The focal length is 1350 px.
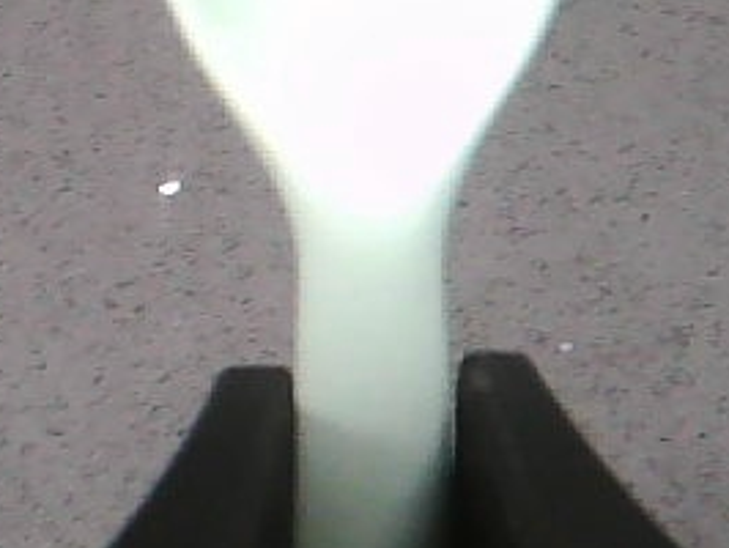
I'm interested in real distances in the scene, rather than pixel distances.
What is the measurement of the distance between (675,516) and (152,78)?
25.5 centimetres

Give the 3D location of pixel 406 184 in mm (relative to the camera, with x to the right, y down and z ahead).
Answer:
(4, -8, 123)

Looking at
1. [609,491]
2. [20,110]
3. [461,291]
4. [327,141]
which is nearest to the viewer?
[609,491]

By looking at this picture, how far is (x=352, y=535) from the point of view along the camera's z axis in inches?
4.37

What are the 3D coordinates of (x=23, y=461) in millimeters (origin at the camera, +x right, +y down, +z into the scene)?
(-111, 60, 453)

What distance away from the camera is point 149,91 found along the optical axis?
531 millimetres

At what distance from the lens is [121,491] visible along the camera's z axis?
0.45 meters

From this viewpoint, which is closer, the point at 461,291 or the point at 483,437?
the point at 483,437

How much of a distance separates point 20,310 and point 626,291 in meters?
0.21

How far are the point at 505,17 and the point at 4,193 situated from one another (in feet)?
1.30

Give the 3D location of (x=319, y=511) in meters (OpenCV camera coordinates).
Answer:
(-0.004, 0.021, 0.124)

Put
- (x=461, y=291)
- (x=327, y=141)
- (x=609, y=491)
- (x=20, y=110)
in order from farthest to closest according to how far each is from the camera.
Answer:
1. (x=20, y=110)
2. (x=461, y=291)
3. (x=327, y=141)
4. (x=609, y=491)

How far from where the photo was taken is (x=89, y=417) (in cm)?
46.1

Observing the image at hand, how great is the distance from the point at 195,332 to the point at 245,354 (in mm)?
19

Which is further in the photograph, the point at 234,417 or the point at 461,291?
the point at 461,291

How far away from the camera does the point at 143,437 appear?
459 millimetres

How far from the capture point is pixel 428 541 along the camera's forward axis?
0.12m

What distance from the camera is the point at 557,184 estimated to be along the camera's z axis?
1.693 feet

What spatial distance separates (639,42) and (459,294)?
0.15 meters

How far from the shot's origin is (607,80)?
0.54 m

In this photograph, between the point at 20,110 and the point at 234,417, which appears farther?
the point at 20,110

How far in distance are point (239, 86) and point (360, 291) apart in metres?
0.03

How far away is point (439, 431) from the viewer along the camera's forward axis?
0.11 m
